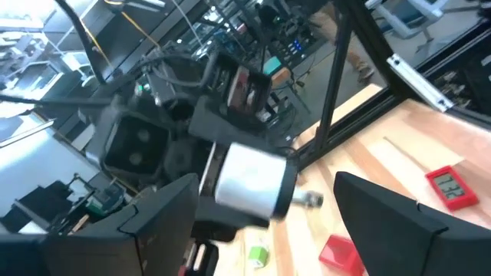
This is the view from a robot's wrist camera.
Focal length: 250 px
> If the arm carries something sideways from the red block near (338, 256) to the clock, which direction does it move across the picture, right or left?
Right
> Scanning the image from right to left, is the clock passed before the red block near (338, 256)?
Yes
